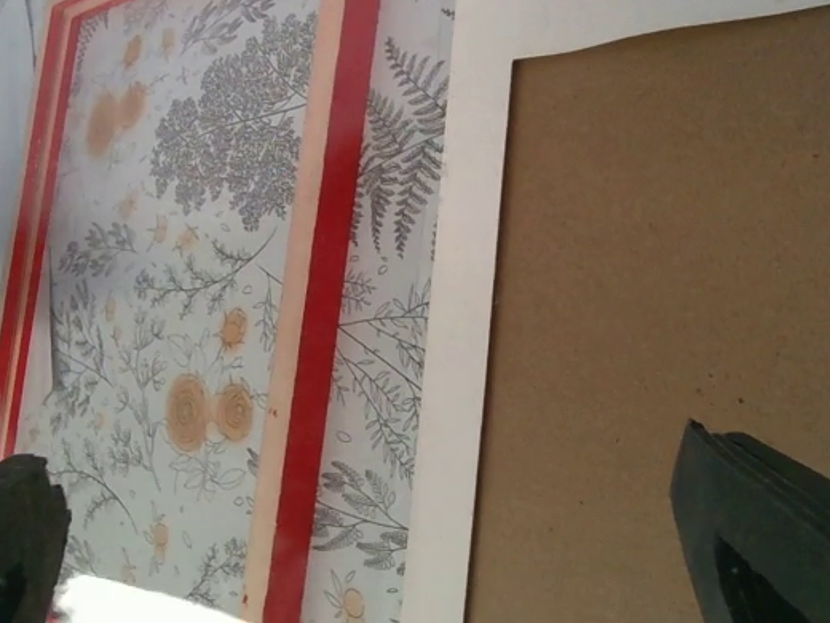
<question>How far is the brown board at <763, 226> displaced sideways from the gripper fingers (inches)?</question>
<answer>right: 4.0 in</answer>
<question>Along the line the hand is pointing, how far ahead of the fingertips does the brown board at <763, 226> lie (inches)?</question>
<answer>3.7 in</answer>
